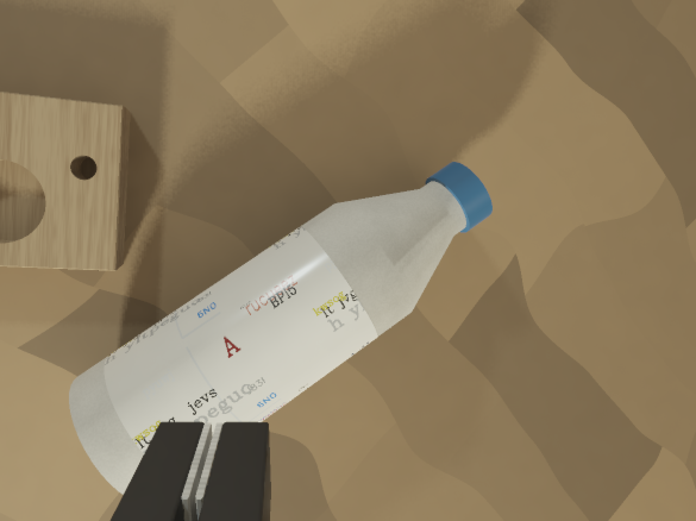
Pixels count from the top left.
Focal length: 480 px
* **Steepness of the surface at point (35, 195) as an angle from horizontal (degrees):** 0 deg
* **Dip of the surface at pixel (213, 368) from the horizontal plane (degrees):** 18 deg
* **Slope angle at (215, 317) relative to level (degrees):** 50 deg
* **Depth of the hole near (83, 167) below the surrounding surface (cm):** 1.5 centimetres
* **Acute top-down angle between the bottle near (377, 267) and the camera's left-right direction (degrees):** 32 deg
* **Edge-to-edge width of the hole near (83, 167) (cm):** 1.0 centimetres
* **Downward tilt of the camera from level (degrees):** 71 deg
